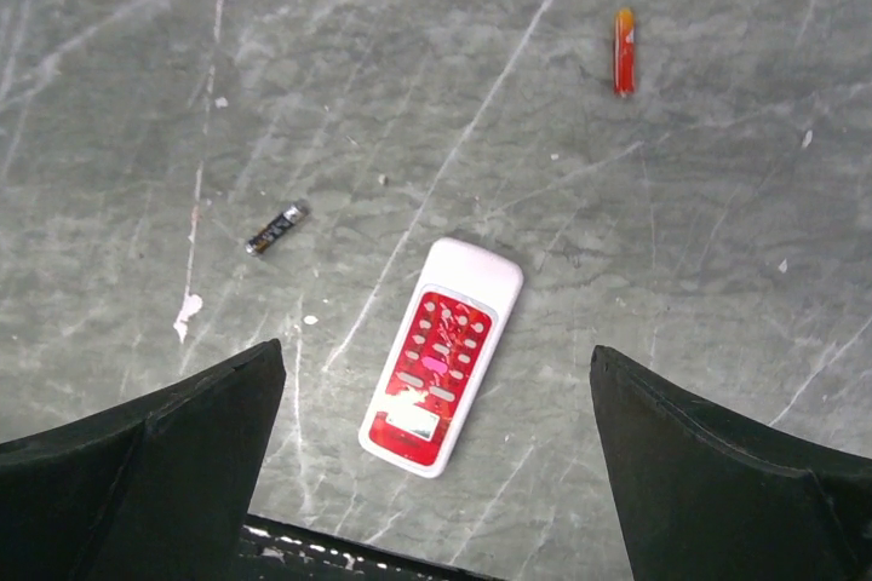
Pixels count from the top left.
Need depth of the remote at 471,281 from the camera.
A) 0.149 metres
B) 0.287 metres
B
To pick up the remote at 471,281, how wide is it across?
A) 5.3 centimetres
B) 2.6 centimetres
A
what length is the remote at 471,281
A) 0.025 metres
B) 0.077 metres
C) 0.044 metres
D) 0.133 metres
D
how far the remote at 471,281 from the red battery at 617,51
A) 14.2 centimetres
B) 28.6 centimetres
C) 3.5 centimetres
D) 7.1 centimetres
A
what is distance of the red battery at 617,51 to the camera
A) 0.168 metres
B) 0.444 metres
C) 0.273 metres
C
